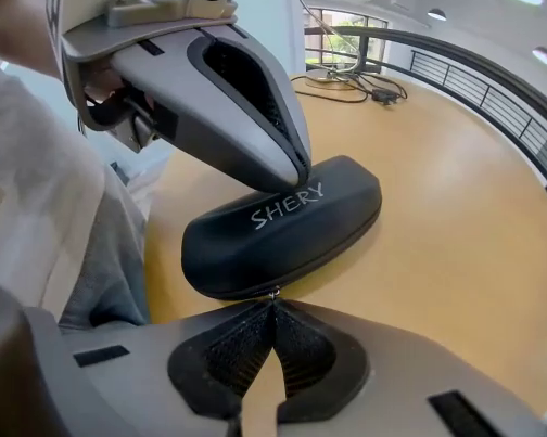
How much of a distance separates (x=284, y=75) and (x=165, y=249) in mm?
192

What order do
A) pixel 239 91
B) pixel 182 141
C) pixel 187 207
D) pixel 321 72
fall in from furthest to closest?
pixel 321 72 → pixel 187 207 → pixel 239 91 → pixel 182 141

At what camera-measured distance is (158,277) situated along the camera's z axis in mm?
144

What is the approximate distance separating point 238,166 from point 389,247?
142 mm

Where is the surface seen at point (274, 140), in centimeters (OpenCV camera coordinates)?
(0.0, -3.5, 6.8)

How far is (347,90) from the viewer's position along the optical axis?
0.330m

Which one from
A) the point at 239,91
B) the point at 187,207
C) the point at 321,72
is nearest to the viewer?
the point at 239,91

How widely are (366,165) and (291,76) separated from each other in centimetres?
46.7

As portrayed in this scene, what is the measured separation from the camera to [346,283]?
12.0 cm

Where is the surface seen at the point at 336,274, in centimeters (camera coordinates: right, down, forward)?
(5.2, 4.6, 12.5)

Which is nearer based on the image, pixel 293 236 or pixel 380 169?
pixel 293 236

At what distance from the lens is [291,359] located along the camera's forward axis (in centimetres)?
7.6

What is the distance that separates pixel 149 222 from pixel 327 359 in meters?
0.231

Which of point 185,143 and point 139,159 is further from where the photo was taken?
point 139,159

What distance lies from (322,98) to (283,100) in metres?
0.328

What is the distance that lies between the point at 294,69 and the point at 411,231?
1854 millimetres

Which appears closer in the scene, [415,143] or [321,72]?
[415,143]

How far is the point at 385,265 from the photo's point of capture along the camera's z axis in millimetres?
122

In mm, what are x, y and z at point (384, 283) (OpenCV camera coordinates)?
(91, 53, 114)

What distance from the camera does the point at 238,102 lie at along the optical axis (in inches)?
2.36

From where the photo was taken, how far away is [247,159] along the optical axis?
2.57 inches

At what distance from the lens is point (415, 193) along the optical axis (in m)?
0.154

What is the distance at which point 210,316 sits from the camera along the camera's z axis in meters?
0.072
